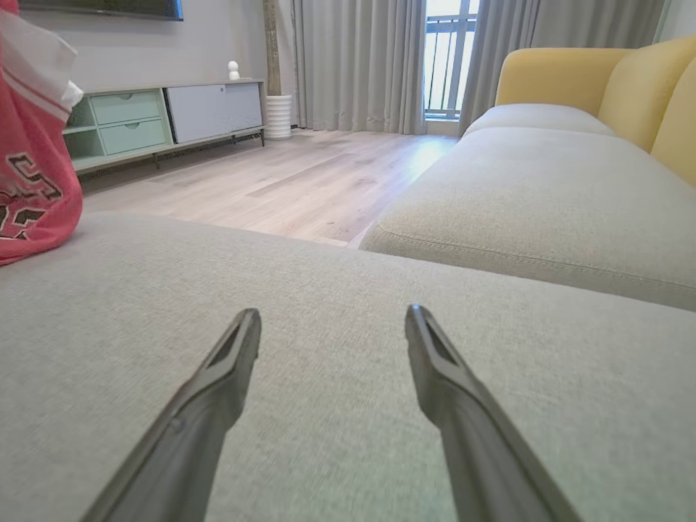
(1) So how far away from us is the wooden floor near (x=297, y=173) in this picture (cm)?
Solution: 225
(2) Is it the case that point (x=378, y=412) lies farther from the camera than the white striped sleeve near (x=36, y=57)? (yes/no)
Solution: no
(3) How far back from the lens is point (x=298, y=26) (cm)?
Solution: 363
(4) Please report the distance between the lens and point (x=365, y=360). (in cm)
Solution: 21
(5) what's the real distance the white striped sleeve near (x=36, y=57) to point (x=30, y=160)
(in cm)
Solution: 10
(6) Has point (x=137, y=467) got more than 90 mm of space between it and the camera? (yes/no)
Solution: no
